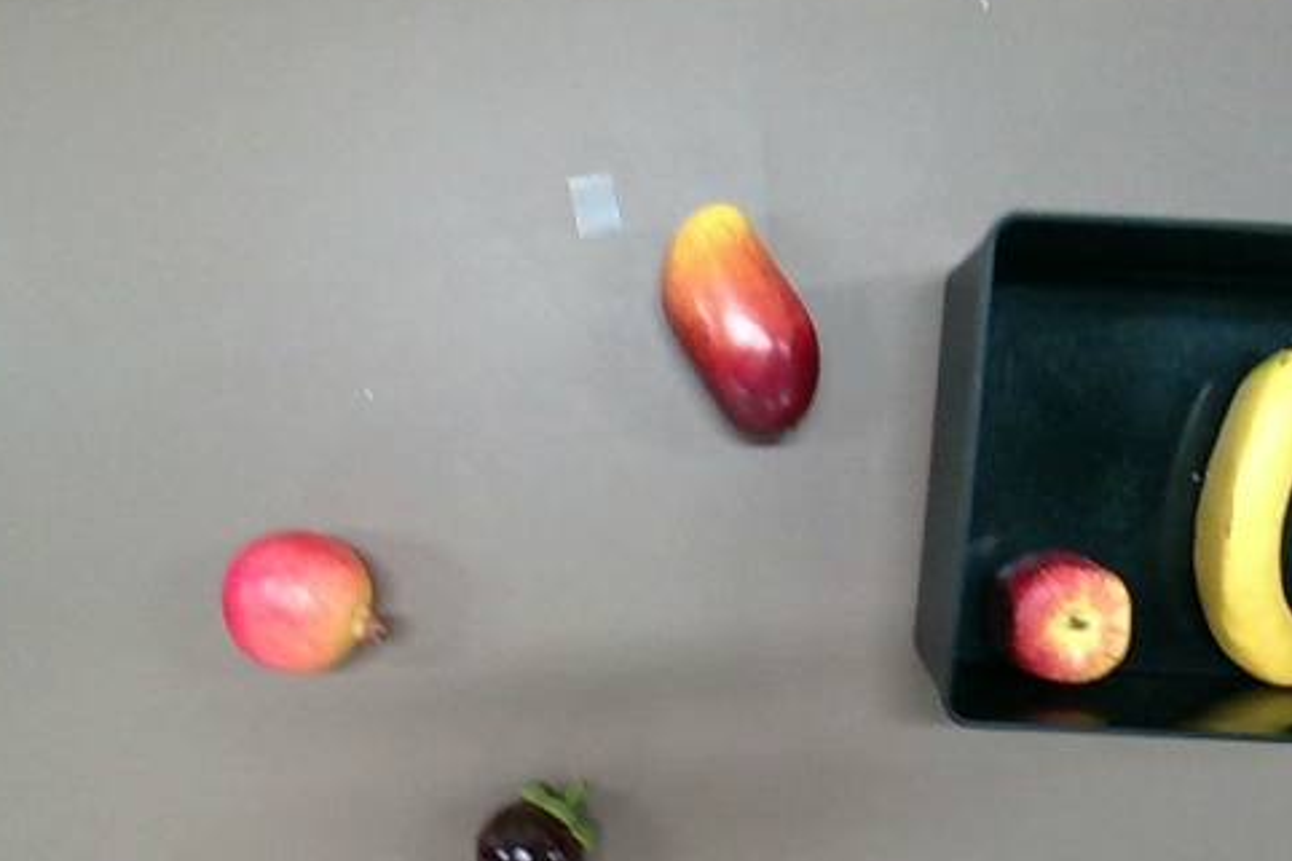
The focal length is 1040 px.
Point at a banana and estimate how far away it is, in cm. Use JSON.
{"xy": [1261, 441], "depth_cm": 54.2}
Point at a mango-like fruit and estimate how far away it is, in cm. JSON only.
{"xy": [735, 312], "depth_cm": 51.8}
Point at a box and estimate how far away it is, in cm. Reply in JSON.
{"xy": [1100, 333], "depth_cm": 56.6}
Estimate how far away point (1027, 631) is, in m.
0.52
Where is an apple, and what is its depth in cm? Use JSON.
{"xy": [1057, 602], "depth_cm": 52.3}
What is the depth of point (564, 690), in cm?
60.4
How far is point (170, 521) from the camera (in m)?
0.60
